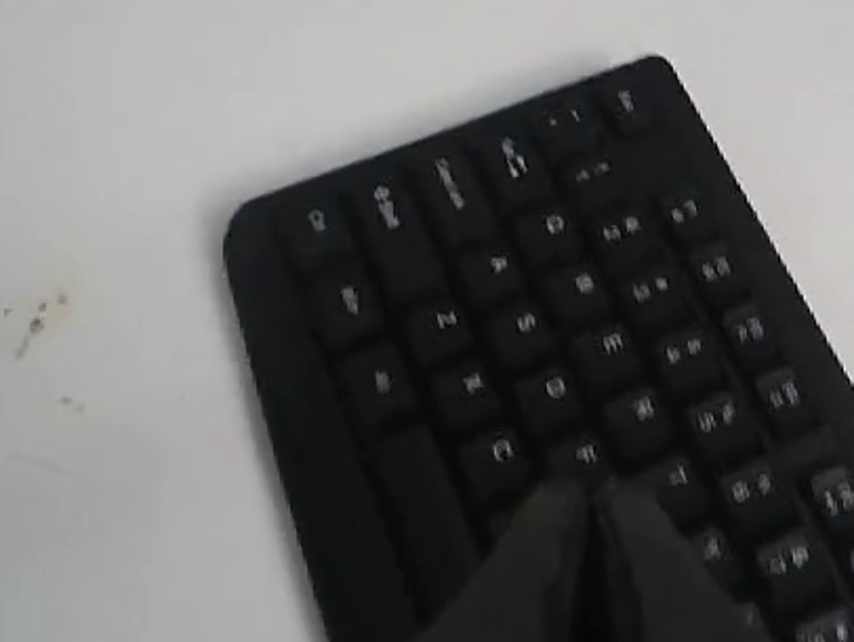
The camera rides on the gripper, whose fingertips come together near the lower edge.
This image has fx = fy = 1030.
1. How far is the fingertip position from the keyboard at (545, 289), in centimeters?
16.1 centimeters
